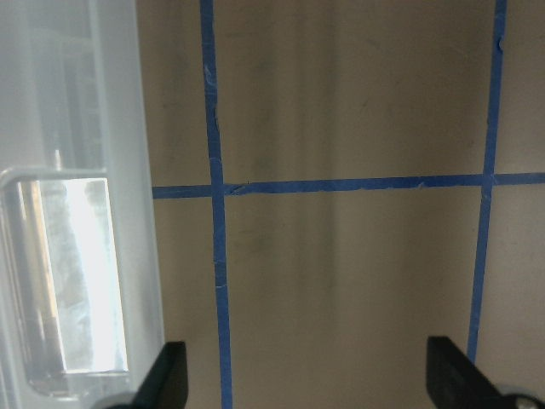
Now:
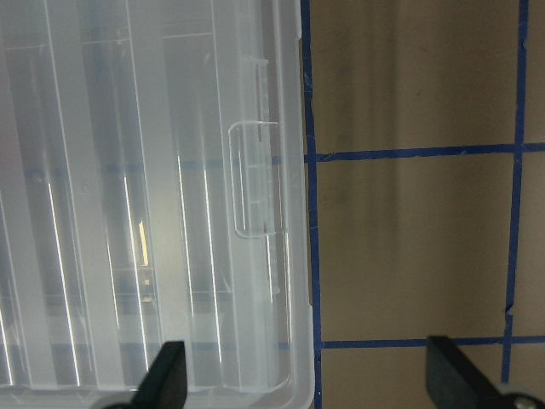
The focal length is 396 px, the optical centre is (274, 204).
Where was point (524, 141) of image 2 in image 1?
[495, 172]
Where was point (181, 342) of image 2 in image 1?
on the gripper
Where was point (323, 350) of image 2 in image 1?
out of view
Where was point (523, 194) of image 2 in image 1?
[490, 238]
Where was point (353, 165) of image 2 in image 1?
[276, 201]
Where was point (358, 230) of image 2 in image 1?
[283, 288]
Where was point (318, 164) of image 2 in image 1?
[227, 198]
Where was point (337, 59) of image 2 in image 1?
[253, 48]
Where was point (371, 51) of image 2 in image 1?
[302, 40]
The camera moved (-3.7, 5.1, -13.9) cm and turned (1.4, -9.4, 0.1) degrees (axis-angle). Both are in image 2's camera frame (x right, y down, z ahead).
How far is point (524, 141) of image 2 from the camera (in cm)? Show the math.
Match in image 1: (495, 172)
Lens distortion: small
Corrected for the turn = (495, 172) rotated by (-1.4, 9.4, -0.1) degrees = (589, 178)
Disparity in x = 589 - 524 = 65 px
Pixels from centre = 589 - 274 = 315 px
Depth = (focal length × move right - pixels from centre × move ahead) / disparity = (396 × (-3.7) - 315 × (-13.9)) / 65 = (-1465.2 - (-4378.5)) / 65 = 2913.3 / 65 = 44.8 cm
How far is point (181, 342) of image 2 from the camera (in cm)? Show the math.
Match in image 1: it moves with the camera, so can't triangulate
Depth by eye ≈ 14.3 cm
